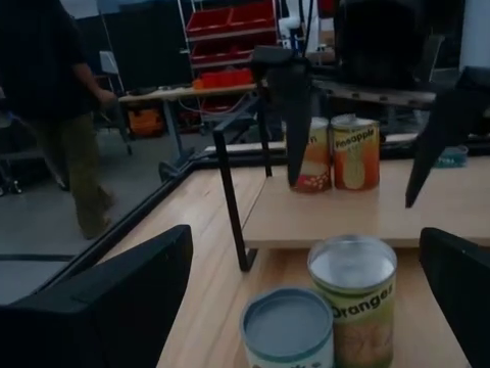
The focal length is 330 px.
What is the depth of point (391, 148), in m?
0.676
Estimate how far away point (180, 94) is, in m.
3.201
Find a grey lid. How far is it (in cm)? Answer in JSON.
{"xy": [353, 260], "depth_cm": 25.9}
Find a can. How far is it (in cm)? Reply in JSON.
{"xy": [287, 321], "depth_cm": 23.2}
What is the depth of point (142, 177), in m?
3.314
